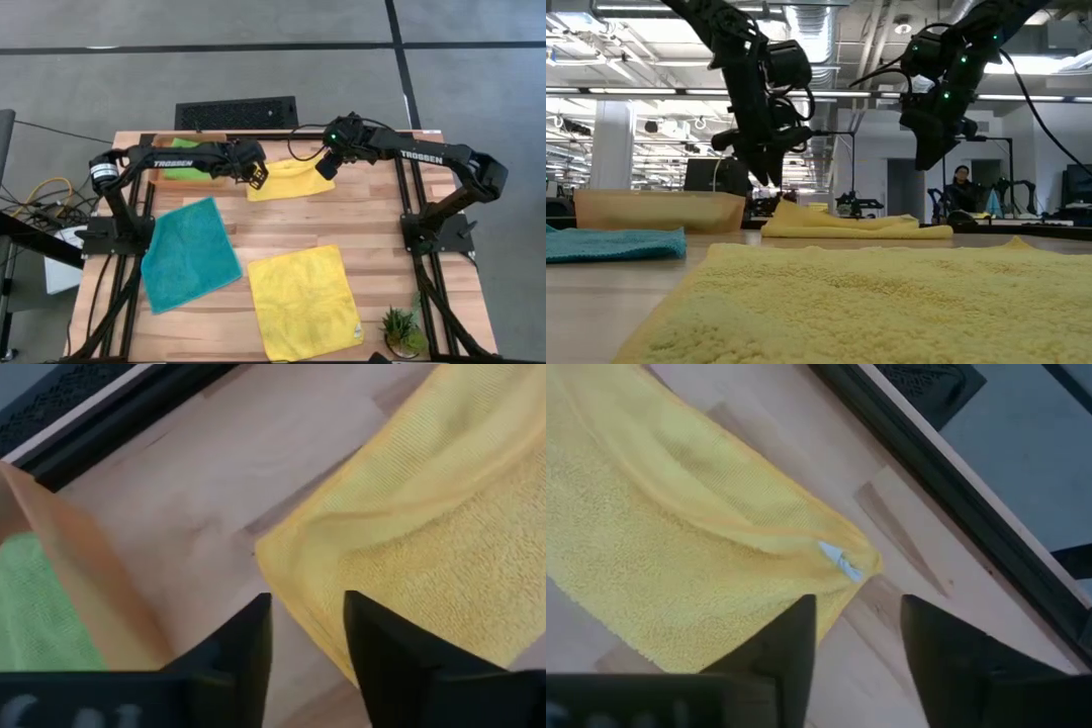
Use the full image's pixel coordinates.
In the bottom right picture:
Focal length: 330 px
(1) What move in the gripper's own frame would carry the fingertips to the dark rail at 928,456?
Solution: The move that takes the tool tip to the dark rail at 928,456, in its own frame, is 2.5 in right, 1.4 in up and 6.2 in forward.
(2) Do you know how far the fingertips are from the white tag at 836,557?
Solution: From the fingertips, the distance to the white tag at 836,557 comes to 4.5 in.
